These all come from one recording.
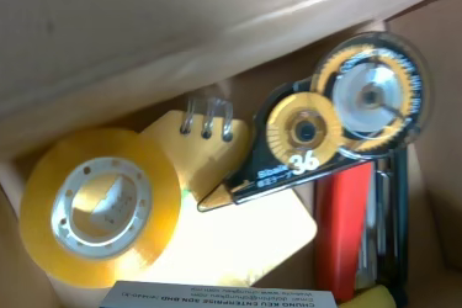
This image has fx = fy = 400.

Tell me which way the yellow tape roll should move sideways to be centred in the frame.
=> right
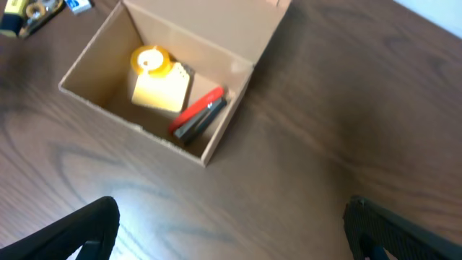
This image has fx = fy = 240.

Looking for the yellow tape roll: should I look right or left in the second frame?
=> left
